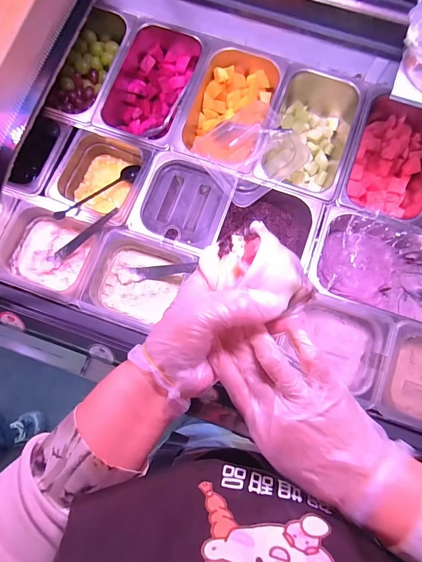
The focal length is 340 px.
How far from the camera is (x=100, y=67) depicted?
2.522 ft

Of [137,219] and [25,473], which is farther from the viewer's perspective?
[137,219]

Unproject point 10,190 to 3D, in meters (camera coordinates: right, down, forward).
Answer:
(-0.374, -0.169, 0.644)

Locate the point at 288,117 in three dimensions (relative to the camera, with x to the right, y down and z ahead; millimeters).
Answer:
(159, -337, 711)

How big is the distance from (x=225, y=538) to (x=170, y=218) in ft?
1.65

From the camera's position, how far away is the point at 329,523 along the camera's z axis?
0.844ft

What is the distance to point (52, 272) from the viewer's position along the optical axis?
65.9 cm

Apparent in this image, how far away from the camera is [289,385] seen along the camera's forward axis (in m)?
0.26

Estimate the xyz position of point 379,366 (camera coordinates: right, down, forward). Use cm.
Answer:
(27.8, 14.2, 56.9)

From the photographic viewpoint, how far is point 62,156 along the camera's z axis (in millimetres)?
659

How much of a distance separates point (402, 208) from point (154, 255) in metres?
0.50

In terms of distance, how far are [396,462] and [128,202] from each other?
564 mm

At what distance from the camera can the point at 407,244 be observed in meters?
0.62

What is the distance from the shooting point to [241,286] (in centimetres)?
28.8

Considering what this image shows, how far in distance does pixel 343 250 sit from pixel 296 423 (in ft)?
1.47

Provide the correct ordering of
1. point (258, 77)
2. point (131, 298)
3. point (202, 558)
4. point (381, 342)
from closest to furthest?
point (202, 558) < point (381, 342) < point (131, 298) < point (258, 77)

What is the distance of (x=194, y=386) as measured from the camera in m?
0.28

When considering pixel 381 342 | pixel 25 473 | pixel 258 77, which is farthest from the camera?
pixel 258 77

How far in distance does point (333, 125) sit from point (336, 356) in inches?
19.16

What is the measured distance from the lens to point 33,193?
25.46 inches

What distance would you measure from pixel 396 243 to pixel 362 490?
49.1cm

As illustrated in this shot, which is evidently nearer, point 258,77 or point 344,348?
point 344,348

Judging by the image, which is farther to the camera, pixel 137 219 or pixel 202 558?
pixel 137 219
